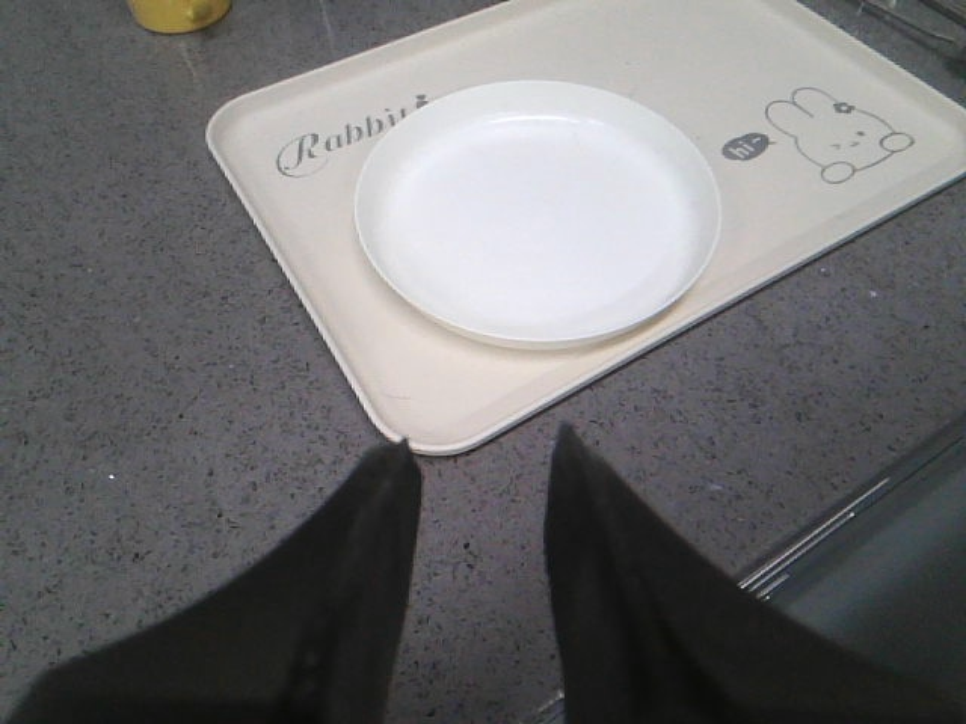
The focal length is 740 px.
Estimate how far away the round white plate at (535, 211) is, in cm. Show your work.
True size ~ 18.1 cm
Edge pixels: (356, 214), (719, 214)
Size in the image = 719 - 356 = 363 px
Distance = focal length * true size / size in the image = 740 * 18.1 / 363 = 36.9 cm
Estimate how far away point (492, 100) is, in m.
0.43
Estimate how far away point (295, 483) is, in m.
0.31
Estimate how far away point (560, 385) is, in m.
0.33
